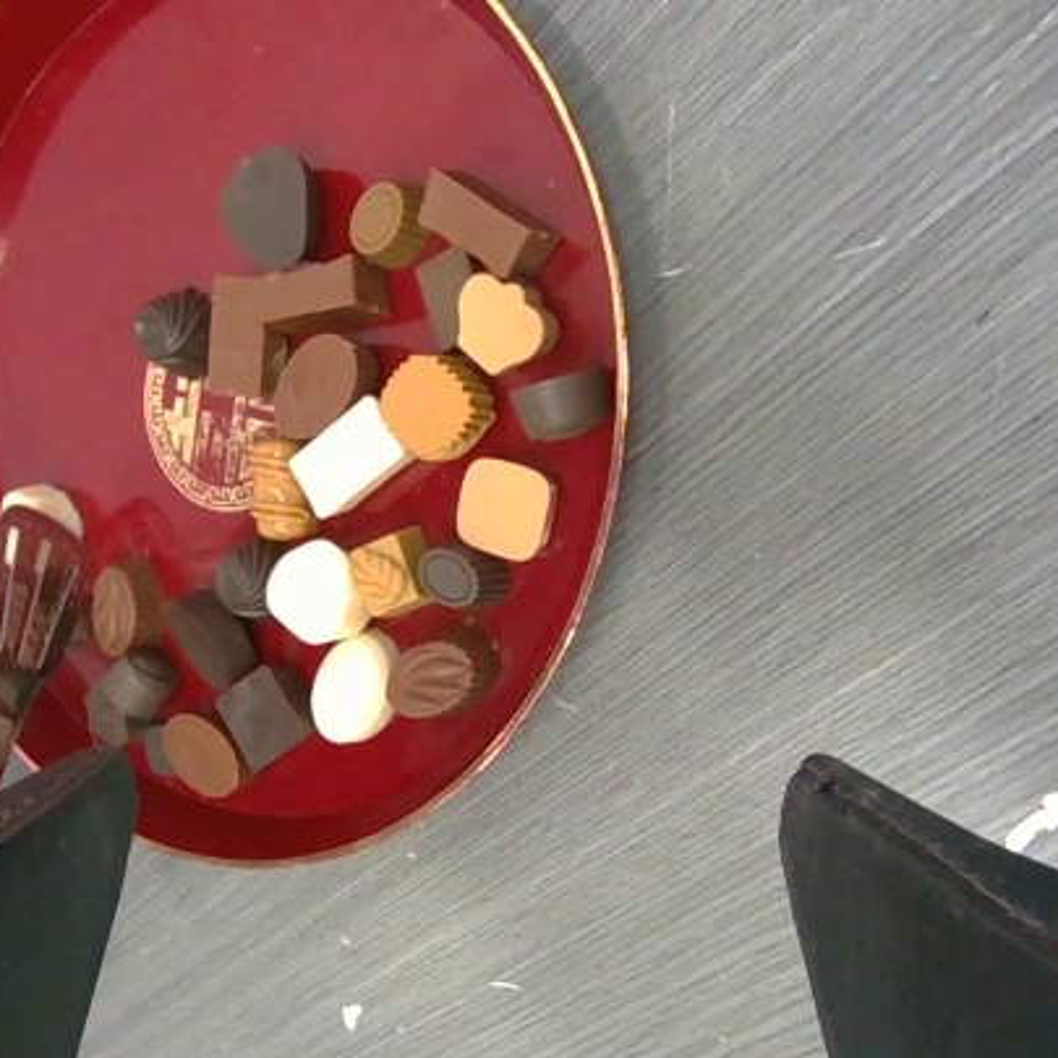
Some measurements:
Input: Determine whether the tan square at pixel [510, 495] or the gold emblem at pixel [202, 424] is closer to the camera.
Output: the tan square
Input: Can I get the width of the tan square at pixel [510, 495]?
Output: ~0.027 meters
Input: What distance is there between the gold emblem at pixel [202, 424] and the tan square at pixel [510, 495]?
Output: ~0.123 meters
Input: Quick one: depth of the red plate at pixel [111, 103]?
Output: ~0.382 meters
